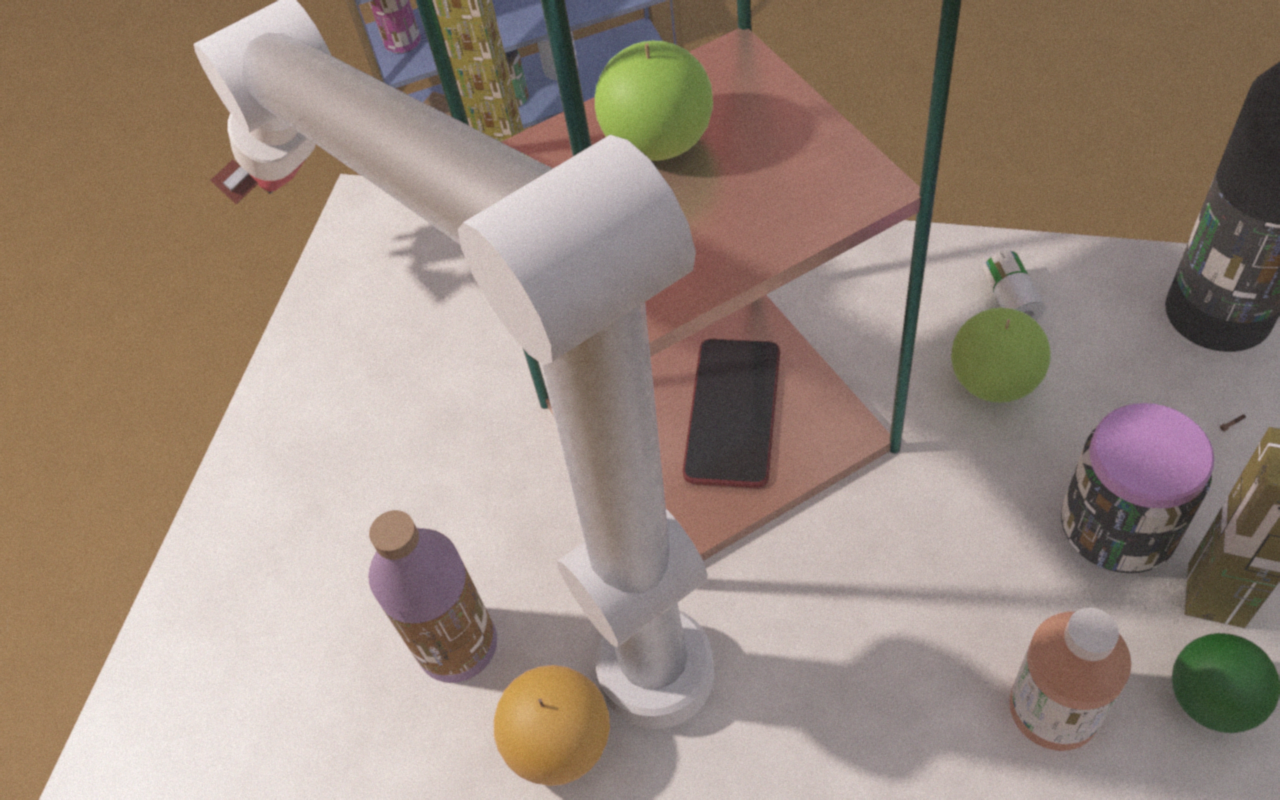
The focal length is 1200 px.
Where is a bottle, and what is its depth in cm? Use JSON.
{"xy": [430, 598], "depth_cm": 80.6}
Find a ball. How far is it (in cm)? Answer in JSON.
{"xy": [1226, 683], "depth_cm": 78.8}
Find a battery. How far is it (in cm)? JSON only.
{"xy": [1013, 284], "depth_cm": 103.2}
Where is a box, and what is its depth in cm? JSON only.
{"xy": [1240, 545], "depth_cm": 78.8}
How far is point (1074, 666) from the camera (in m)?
0.754
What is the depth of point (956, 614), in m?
0.901
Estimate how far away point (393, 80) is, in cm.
206.1
